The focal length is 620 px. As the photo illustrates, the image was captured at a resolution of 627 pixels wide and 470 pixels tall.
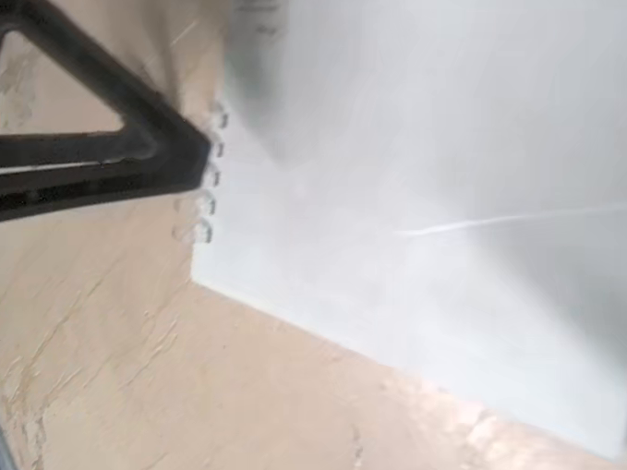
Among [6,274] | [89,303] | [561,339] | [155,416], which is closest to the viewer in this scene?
[561,339]

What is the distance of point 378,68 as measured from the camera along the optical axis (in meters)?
0.180

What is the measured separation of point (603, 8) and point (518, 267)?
60mm

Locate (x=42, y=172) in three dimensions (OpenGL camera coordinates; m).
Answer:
(-0.074, 0.016, -0.173)

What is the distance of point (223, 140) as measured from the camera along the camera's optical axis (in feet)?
0.741

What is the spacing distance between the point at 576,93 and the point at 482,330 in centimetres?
5.9

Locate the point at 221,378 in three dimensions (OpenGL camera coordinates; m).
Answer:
(-0.033, -0.047, -0.227)

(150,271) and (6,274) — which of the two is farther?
(6,274)

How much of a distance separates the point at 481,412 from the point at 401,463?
0.099 ft

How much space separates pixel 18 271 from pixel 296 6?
216 millimetres

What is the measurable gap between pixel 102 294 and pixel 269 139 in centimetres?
11.7

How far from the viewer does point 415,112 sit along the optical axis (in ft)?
0.565

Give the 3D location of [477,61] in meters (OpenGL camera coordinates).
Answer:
(0.043, 0.043, -0.159)

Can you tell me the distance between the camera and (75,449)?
0.293m

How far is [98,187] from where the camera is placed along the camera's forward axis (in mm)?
184

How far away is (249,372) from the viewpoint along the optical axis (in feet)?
0.715

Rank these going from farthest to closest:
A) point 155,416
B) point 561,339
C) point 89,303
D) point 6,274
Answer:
point 6,274 → point 89,303 → point 155,416 → point 561,339

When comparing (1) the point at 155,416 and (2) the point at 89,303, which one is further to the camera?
(2) the point at 89,303

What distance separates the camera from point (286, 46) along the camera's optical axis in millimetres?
205

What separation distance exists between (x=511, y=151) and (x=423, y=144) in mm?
26

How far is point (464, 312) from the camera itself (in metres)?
0.163

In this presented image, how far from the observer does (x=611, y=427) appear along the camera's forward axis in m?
0.140
